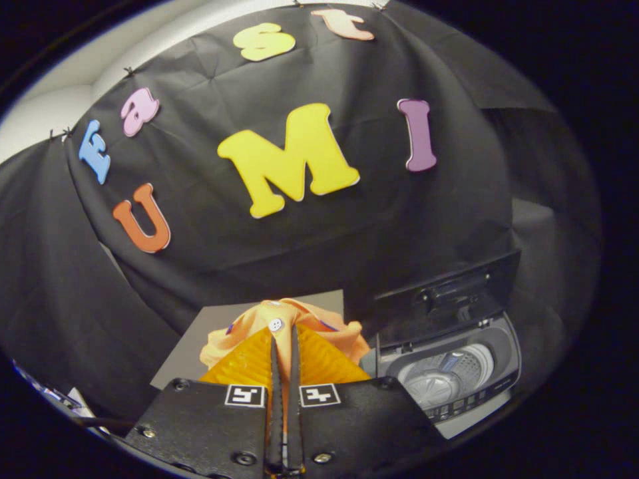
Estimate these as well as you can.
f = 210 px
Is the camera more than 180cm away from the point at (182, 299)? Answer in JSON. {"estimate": false}
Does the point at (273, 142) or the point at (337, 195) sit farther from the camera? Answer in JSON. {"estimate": "point at (337, 195)"}
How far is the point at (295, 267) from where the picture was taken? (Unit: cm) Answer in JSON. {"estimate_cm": 76.4}
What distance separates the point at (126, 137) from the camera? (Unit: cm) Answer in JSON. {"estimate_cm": 46.4}
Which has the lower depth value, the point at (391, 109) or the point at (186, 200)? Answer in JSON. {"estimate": "point at (391, 109)"}
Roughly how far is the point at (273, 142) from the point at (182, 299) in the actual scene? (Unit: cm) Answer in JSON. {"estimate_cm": 90.5}
